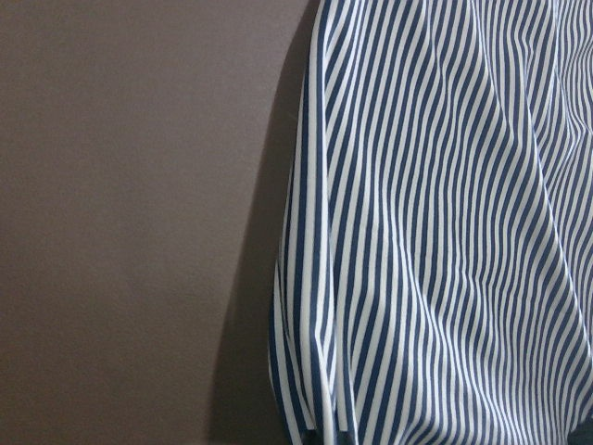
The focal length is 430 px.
For this image, is the surface at column 353, row 171 less than 0.31 meters away from the camera?
A: Yes
B: No
-> A
Is the surface at column 388, row 67 located more distant from the camera compared to the surface at column 6, row 332?
A: Yes
B: No
-> A
Figure out whether the surface at column 215, row 133 or the surface at column 59, row 269 is nearer the camera.
A: the surface at column 59, row 269
B: the surface at column 215, row 133
-> A
I wonder if the surface at column 25, row 290 is further away from the camera than the surface at column 456, row 176.
A: No
B: Yes
-> A
How far from the surface at column 25, row 290 is the surface at column 456, row 176?
A: 0.396 meters
B: 0.099 meters
C: 0.198 meters
-> C
